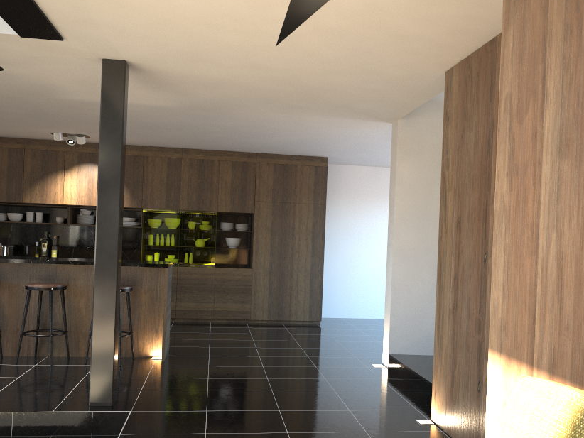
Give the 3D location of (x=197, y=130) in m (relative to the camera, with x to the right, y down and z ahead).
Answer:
(-1.20, -1.13, 8.18)

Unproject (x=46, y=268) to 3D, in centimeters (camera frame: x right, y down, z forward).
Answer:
(-261, 53, 680)

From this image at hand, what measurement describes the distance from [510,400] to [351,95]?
4.72 meters

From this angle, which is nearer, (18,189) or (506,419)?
(506,419)

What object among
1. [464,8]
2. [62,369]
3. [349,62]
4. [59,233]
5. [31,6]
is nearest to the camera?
[464,8]

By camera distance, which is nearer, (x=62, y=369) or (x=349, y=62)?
(x=349, y=62)

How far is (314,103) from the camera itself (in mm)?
6235

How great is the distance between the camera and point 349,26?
3952 millimetres

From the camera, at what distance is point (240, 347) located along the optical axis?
7.71 m

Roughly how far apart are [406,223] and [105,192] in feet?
10.7

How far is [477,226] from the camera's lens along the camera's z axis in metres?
4.09

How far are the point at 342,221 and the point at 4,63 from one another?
22.0 ft

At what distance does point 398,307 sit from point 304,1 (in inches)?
140

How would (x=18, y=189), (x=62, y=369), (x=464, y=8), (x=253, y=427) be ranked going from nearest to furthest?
(x=464, y=8) → (x=253, y=427) → (x=62, y=369) → (x=18, y=189)

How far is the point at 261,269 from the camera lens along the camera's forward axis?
9.96 metres

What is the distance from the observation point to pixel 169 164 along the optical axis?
9833 millimetres

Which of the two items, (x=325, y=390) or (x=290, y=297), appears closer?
(x=325, y=390)

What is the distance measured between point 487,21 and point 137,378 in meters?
4.31

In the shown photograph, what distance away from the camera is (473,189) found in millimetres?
4197

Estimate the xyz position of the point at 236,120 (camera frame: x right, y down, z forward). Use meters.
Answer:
(-0.64, -1.13, 7.31)

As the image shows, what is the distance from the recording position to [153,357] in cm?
689

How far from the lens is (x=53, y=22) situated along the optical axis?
418cm

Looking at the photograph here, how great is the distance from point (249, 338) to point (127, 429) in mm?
4139
